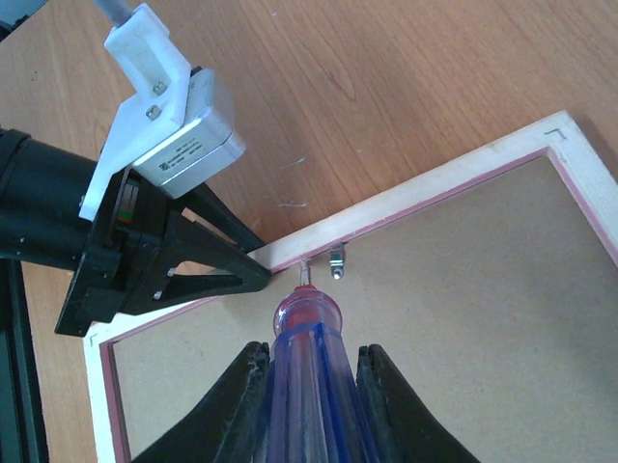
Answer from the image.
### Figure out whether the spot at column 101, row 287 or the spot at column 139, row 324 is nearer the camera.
spot at column 101, row 287

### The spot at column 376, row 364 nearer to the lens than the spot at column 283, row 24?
Yes.

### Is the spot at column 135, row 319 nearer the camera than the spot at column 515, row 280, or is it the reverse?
spot at column 515, row 280

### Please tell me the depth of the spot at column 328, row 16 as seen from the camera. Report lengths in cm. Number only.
28

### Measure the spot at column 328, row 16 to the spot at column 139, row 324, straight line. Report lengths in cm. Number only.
26

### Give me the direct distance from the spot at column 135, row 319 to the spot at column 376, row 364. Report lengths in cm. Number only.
24

